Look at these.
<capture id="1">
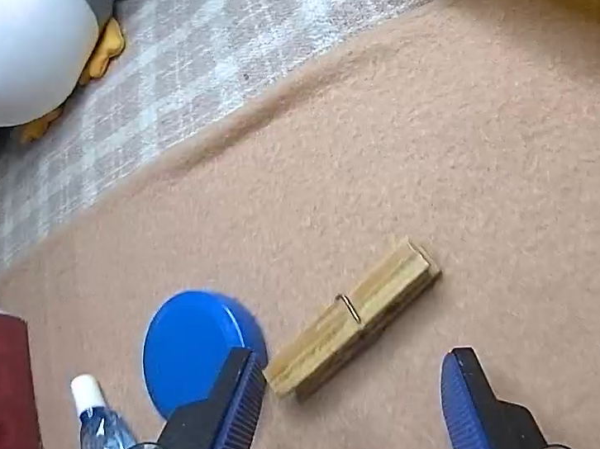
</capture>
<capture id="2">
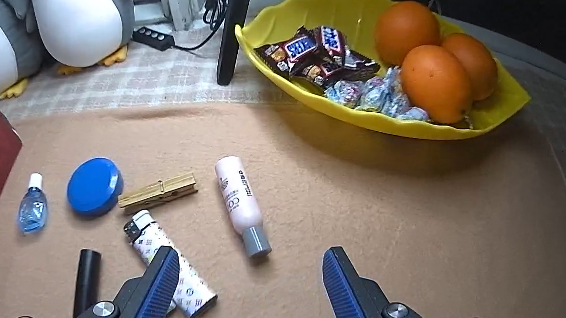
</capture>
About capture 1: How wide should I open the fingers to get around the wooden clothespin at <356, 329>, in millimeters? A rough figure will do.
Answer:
About 16 millimetres.
